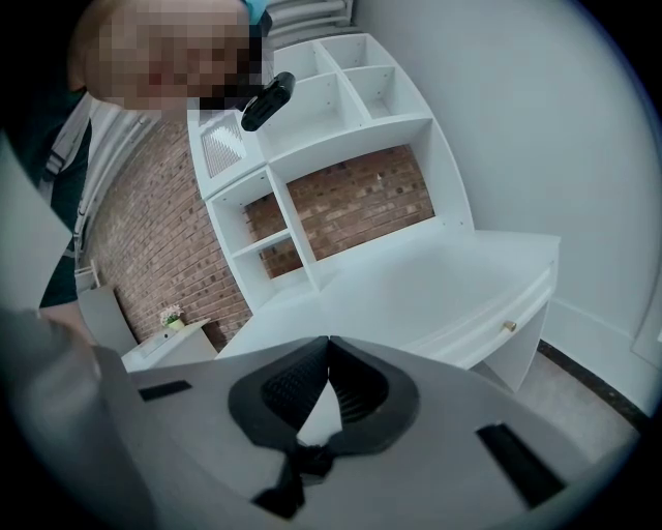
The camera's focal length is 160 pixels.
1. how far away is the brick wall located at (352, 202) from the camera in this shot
783 millimetres
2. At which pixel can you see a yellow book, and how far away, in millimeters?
no yellow book in this image
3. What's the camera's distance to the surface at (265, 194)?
671 millimetres
